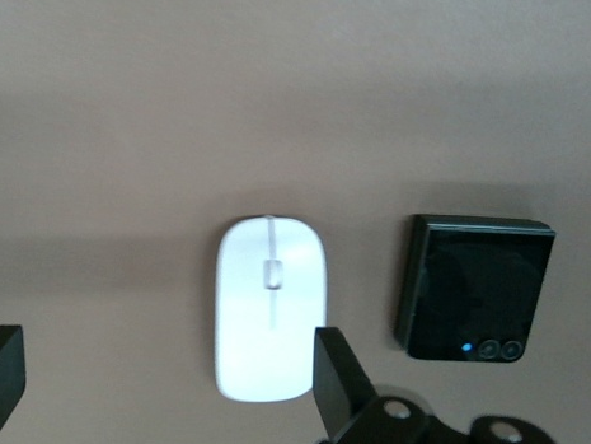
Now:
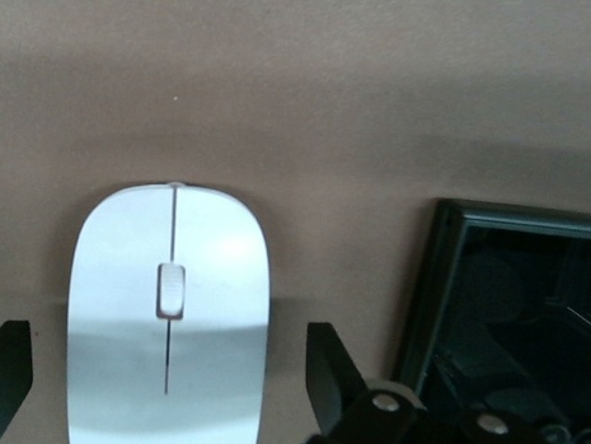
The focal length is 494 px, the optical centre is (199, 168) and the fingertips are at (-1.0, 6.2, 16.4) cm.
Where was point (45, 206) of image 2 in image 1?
[196, 231]
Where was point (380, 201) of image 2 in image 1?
[381, 218]
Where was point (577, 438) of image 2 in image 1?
[504, 347]
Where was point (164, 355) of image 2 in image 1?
[269, 309]
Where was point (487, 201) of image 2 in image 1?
[443, 214]
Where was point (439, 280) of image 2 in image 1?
[416, 262]
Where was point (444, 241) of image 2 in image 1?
[418, 240]
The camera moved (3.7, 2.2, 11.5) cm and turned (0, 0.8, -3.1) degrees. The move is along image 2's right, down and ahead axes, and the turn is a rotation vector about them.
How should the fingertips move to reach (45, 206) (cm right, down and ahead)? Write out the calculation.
Same point in image 1: (196, 231)
Lens distortion: small
With the camera's turn undone = (196, 231) rotated by (0, -0.8, 3.1) degrees = (186, 231)
Shift in x = 186 - 45 = 141 px
Pixels from centre = 186 - 199 = -13 px
Depth = (focal length * move right - pixels from centre * move ahead) / shift = (494 * 3.7 - (-13) * 11.5) / 141 = (1827.8 - (-149.5)) / 141 = 1977.3 / 141 = 14.0 cm
Right of the camera = (x - centre x) * depth / focal length = (45 - 199) * 14.0 / 494 = -4.4 cm
Down from the camera = (y - centre y) * depth / focal length = (206 - 168) * 14.0 / 494 = 1.1 cm
Offset = (right, down, depth) - fingertips = (-4.4, 1.1, 14.0) - (-1.0, 6.2, 16.4) = (-3.4, -5.1, -2.4) cm
Between the fingers? no
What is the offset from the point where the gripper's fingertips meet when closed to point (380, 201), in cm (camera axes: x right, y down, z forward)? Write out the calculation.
Same point in image 1: (381, 218)
Lens distortion: small
With the camera's turn undone = (381, 218) rotated by (0, -0.8, 3.1) degrees = (370, 227)
Shift in y = 227 - 201 = 26 px
Pixels from centre = 227 - 168 = 59 px
Depth = (focal length * move down - pixels from centre * move ahead) / shift = (494 * 2.2 - 59 * 11.5) / 26 = (1086.8 - 678.5) / 26 = 408.3 / 26 = 15.7 cm
Right of the camera = (x - centre x) * depth / focal length = (380 - 199) * 15.7 / 494 = 5.8 cm
Down from the camera = (y - centre y) * depth / focal length = (201 - 168) * 15.7 / 494 = 1.0 cm
Offset = (right, down, depth) - fingertips = (5.8, 1.0, 15.7) - (-1.0, 6.2, 16.4) = (6.8, -5.2, -0.7) cm
Between the fingers? no
